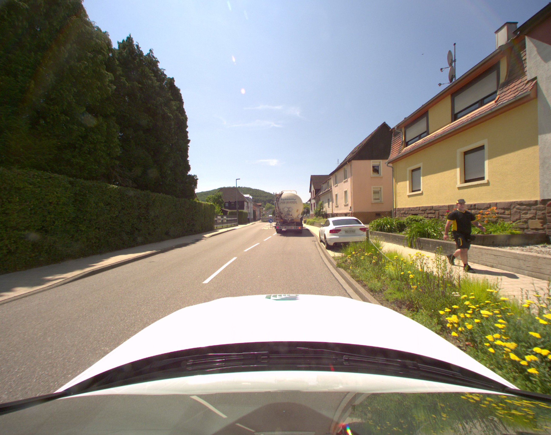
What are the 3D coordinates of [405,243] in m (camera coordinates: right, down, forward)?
(5.36, 1.13, 8.76)

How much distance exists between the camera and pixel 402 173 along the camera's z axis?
13534mm

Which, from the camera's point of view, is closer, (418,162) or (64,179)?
(64,179)

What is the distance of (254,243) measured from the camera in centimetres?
1230

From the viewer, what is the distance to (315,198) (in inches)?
1722

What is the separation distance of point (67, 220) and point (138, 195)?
3.58 m

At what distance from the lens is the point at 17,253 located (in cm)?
567

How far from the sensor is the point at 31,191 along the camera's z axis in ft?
18.8

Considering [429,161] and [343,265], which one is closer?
[343,265]

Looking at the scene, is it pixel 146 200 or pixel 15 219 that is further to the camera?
pixel 146 200

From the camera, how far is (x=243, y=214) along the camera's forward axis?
4253 cm

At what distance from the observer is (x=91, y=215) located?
7656mm

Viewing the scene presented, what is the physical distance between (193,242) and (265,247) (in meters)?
4.90

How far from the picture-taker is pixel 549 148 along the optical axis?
6.16 m

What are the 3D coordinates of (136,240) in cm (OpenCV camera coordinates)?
(-712, 120, 1025)

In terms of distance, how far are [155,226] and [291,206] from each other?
389 inches

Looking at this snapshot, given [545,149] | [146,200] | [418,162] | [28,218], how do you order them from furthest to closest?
[418,162] → [146,200] → [545,149] → [28,218]

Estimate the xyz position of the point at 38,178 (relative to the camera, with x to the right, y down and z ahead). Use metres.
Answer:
(-7.20, -1.10, 6.17)

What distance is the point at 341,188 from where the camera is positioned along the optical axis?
2676 cm

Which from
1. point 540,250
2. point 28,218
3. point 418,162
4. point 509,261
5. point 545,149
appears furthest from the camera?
point 418,162

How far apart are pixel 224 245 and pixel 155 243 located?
3.73 meters

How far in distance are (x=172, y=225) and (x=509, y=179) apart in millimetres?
16468

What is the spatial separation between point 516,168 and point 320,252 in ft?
24.0
